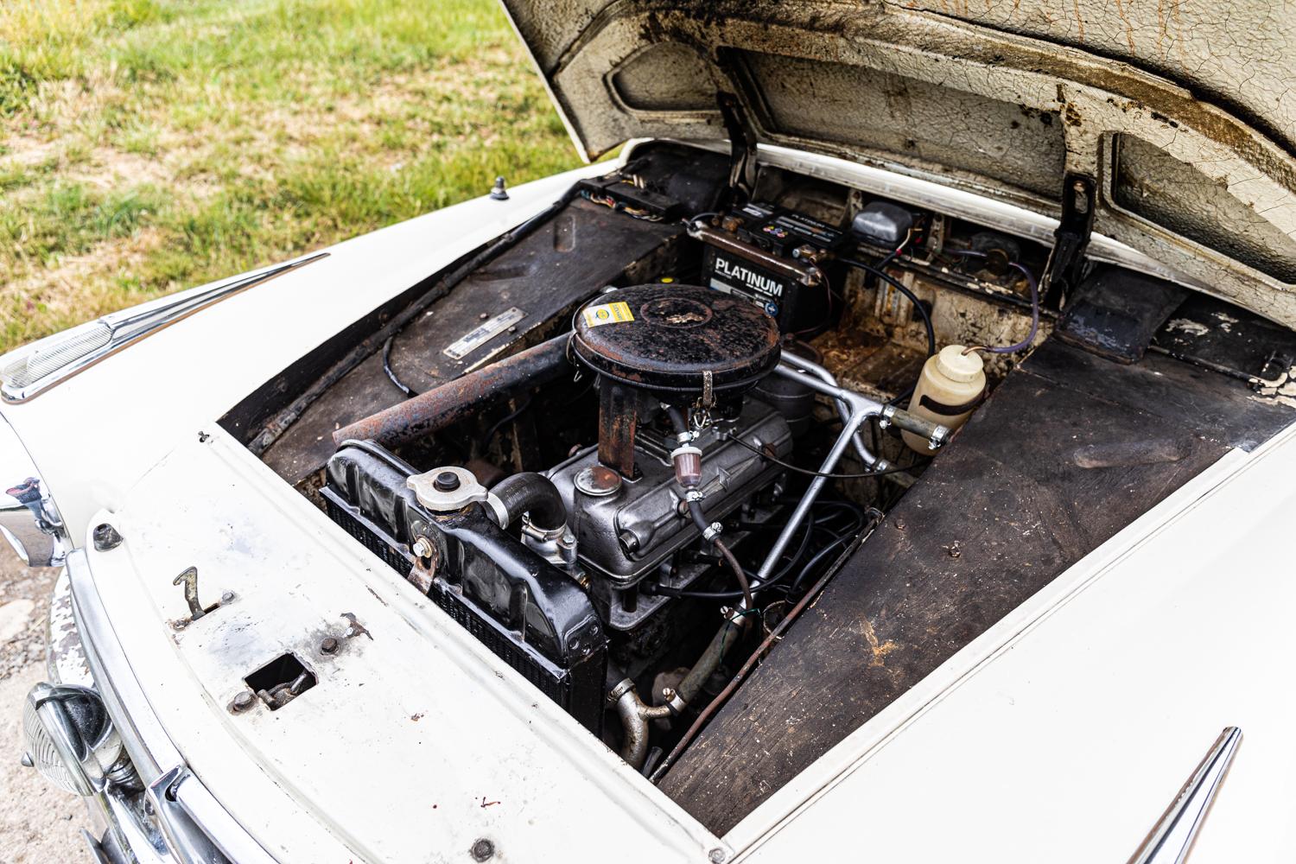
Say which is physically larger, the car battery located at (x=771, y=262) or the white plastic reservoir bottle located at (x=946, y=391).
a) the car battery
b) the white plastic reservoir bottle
a
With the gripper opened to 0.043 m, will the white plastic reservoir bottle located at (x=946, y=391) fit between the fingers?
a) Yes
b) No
b
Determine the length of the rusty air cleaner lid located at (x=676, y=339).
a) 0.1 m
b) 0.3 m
b
